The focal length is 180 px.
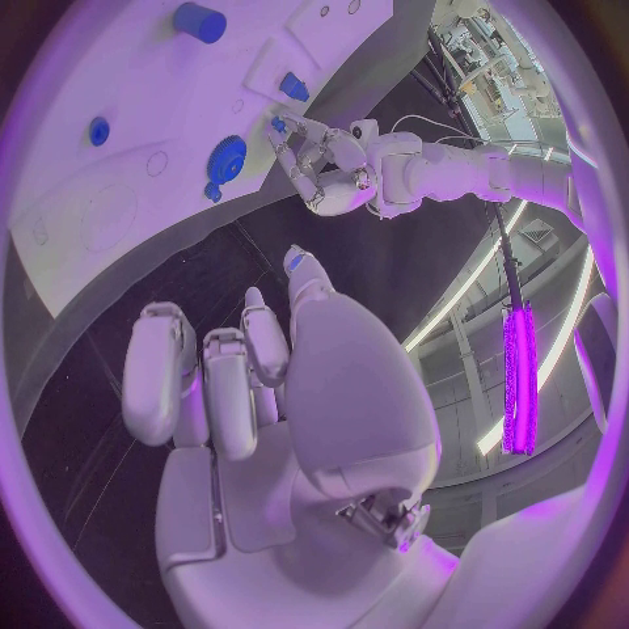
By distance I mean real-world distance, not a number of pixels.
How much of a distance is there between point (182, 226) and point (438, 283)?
1.245 metres

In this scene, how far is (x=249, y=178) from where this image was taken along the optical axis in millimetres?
295

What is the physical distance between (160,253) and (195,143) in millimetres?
152

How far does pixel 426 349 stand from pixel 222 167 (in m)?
3.338

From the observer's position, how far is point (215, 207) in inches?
10.74

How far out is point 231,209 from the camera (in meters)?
0.330

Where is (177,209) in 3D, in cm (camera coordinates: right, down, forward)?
(-17.4, -11.2, 18.3)

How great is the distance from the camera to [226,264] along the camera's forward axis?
84.3cm

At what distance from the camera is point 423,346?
2.696m

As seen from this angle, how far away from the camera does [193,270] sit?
70.1 cm

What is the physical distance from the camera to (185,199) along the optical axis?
0.185 m

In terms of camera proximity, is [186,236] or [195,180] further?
[186,236]

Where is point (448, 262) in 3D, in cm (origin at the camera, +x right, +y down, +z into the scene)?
(85.0, -24.8, 85.2)

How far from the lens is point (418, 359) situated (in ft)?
8.842

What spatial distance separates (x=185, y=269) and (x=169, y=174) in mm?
669

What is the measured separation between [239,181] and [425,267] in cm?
103.8

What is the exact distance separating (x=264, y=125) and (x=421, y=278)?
1.061 m

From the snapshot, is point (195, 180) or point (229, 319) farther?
point (229, 319)

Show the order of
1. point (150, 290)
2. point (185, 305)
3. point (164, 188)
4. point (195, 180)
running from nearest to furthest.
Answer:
point (164, 188) < point (195, 180) < point (150, 290) < point (185, 305)

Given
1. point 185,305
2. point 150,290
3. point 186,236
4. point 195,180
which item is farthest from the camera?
point 185,305

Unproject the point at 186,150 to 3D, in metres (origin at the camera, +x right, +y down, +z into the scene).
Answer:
(-0.129, -0.140, 0.131)

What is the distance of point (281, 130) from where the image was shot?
197 mm
